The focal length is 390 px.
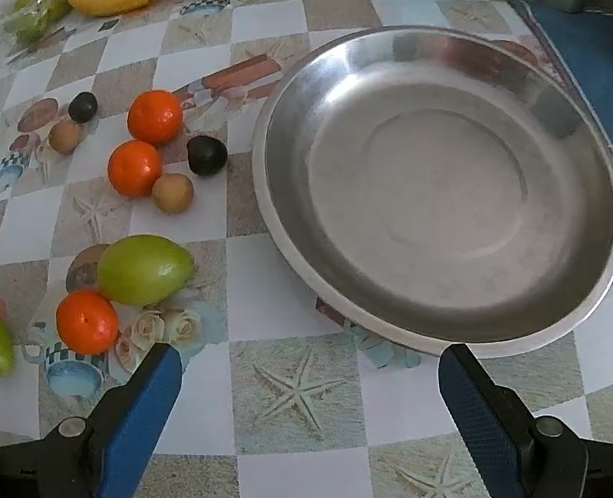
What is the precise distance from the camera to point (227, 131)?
25.9 cm

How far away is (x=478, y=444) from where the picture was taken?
80mm

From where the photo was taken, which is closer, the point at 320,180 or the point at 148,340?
the point at 148,340

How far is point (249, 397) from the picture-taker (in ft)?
0.624

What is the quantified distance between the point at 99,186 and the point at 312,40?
0.207 metres

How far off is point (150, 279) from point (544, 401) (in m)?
0.227

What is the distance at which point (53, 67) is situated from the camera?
1.040 feet

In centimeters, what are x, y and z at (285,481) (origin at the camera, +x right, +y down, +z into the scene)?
(-1.1, 11.8, 17.1)

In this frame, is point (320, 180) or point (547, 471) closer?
point (547, 471)

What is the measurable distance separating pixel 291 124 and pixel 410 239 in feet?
0.337

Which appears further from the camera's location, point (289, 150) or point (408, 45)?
point (408, 45)

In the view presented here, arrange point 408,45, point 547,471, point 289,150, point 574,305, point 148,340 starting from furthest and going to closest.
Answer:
1. point 408,45
2. point 289,150
3. point 148,340
4. point 574,305
5. point 547,471

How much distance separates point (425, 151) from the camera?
0.796 ft

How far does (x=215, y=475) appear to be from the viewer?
173 mm

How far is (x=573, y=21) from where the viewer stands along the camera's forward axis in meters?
0.309

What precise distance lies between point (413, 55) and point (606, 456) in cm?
27.8

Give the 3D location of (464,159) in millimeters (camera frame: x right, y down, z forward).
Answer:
(106, -60, 239)

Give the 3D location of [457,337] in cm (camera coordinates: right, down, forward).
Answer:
(7.2, 4.2, 17.1)

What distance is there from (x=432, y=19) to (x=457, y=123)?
0.439 feet

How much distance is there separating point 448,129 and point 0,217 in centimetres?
36.1

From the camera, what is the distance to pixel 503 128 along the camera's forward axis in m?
0.246

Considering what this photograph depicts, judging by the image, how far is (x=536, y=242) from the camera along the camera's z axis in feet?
0.695

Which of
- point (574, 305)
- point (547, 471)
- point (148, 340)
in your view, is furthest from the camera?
point (148, 340)
